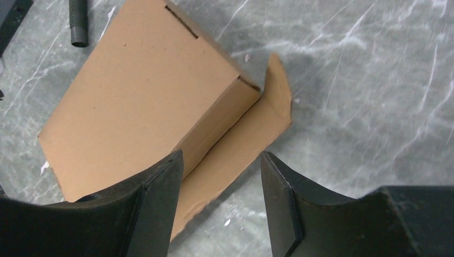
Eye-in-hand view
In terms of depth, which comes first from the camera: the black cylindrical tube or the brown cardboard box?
the brown cardboard box
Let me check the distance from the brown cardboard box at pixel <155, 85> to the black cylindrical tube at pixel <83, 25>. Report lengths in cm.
around 25.9 cm
